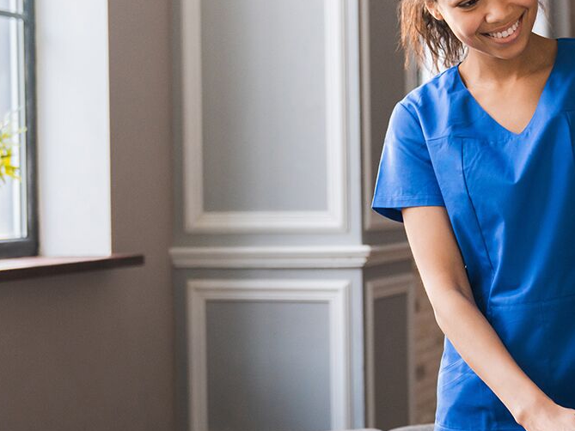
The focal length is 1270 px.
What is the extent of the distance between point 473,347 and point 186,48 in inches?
84.2

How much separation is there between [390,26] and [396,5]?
67 millimetres

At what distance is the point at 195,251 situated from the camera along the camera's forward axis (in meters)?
3.61

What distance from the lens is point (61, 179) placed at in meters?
3.37

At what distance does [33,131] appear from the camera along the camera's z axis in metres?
3.39

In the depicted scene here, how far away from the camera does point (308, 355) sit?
3554 millimetres

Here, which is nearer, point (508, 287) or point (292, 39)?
point (508, 287)

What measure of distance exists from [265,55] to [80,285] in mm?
860

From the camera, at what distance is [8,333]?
117 inches

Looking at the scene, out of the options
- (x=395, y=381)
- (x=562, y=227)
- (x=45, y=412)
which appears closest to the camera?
(x=562, y=227)

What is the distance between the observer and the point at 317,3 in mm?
3567

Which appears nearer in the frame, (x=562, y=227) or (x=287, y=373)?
(x=562, y=227)

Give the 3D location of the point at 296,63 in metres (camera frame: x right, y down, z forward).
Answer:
(0.03, -0.43, 3.59)

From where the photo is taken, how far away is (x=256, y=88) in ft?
11.9

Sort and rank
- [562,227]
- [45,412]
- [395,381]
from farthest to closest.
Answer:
[395,381] > [45,412] > [562,227]

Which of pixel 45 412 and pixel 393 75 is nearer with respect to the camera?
pixel 45 412

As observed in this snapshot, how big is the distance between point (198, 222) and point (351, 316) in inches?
20.5

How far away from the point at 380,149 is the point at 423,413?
0.99m

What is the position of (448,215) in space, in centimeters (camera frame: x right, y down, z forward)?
(23, 0, 180)

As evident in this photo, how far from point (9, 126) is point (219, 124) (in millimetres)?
620

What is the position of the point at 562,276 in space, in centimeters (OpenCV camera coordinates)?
(37, 8, 168)

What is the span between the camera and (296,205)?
3587 millimetres

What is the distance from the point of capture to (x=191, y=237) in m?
3.65
